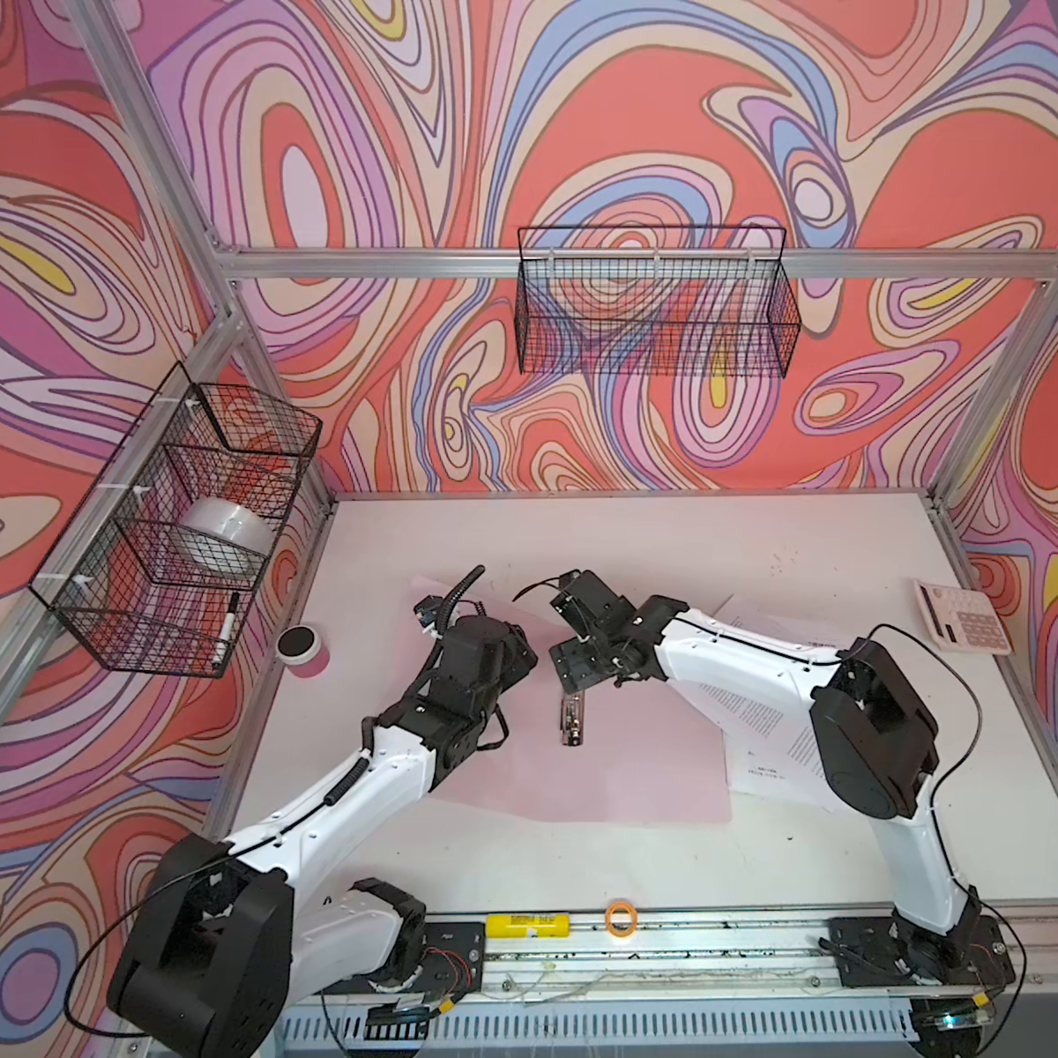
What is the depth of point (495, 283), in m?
0.976
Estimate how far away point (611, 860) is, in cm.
82.6
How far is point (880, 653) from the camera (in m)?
0.546
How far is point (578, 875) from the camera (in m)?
0.810
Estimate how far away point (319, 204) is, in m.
0.874
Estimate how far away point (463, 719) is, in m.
0.631
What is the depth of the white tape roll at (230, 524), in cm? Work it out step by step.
Edges: (184, 509), (277, 540)
Actual size: about 11.6 cm
Size in pixels = sqrt((277 - 184)^2 + (540 - 509)^2) = 98 px
Focal length: about 650 px
Depth = focal length * actual size / size in pixels = 650 * 11.6 / 98 = 76.9 cm
